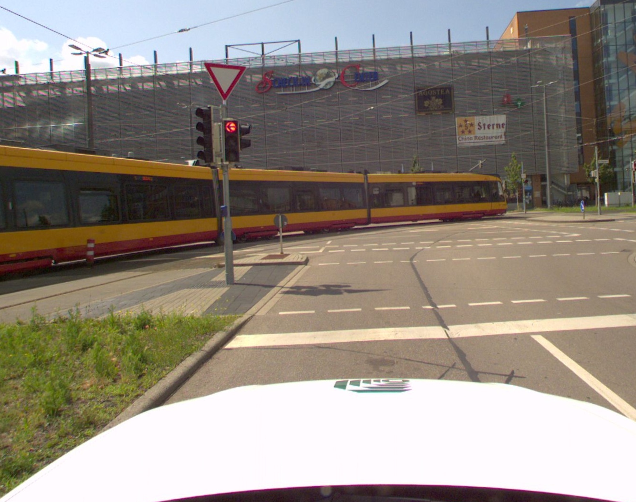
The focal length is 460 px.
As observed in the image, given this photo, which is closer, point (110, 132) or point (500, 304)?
point (500, 304)

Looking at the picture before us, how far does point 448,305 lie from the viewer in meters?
6.76

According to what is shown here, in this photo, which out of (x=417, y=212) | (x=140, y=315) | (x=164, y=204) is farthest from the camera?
(x=417, y=212)

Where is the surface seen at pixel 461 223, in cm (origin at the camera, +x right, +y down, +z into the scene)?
(874, -161, 2719)

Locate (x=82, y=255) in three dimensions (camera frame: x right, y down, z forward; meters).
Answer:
(-6.57, 0.06, 13.99)

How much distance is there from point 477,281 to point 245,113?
62.0 meters

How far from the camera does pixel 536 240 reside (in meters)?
15.3

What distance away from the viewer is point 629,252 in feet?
38.4

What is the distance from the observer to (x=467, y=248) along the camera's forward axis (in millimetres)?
14196

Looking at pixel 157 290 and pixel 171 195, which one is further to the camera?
pixel 171 195

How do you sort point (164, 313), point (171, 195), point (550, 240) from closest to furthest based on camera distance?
point (164, 313) < point (550, 240) < point (171, 195)

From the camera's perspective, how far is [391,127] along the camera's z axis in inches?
2463

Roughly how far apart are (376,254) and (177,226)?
322 inches

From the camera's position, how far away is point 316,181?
80.4ft

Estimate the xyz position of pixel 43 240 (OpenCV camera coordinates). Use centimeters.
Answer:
(-707, -33, 1294)

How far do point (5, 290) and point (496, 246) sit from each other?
12702 millimetres

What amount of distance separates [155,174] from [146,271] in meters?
5.64

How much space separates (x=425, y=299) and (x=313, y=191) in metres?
21.1

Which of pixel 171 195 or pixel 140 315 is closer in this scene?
pixel 140 315

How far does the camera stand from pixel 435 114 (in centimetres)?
6143

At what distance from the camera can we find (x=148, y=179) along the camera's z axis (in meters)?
16.5

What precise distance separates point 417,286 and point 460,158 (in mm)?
57728

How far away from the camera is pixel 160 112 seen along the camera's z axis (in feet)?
221
